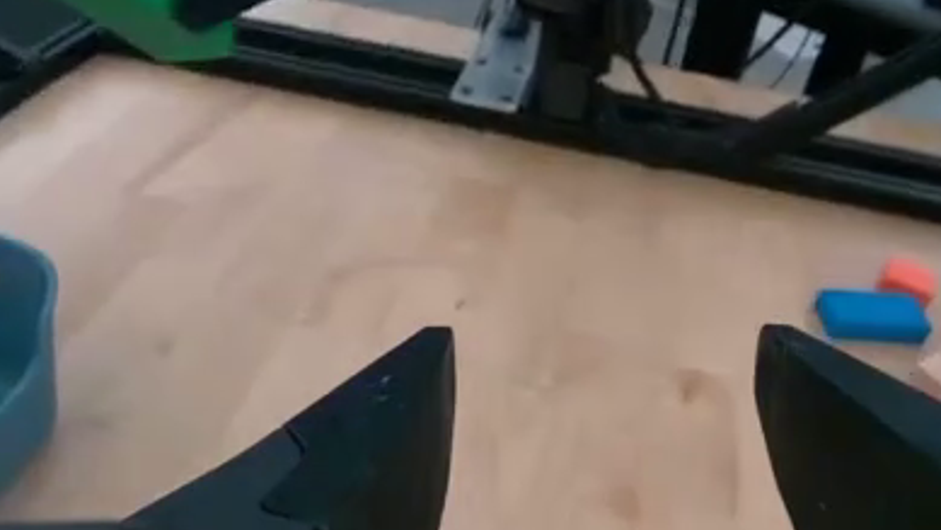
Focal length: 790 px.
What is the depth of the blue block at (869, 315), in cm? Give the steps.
Physical size ≈ 6.6 cm
Edge pixels: (818, 313), (926, 319)
Size in the image = sqrt((926 - 818)^2 + (319 - 313)^2) = 108 px
Distance = focal length * physical size / size in the image = 790 * 6.6 / 108 = 48.3 cm
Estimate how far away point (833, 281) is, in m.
0.50
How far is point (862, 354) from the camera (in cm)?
44.9
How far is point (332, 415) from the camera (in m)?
0.08
